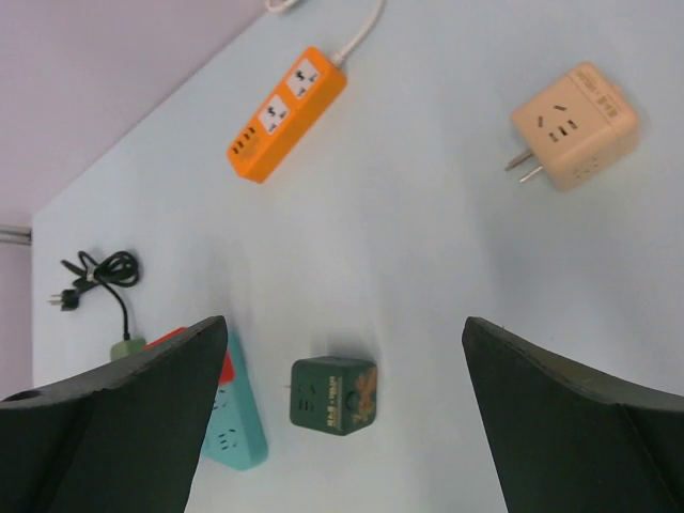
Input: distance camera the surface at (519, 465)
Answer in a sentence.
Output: The surface at (519, 465) sits 10.1 cm from the camera.
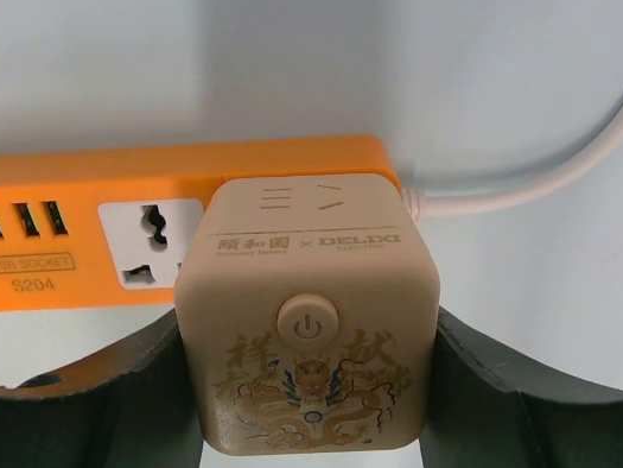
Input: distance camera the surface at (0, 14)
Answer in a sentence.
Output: The surface at (0, 14) sits 13.3 cm from the camera.
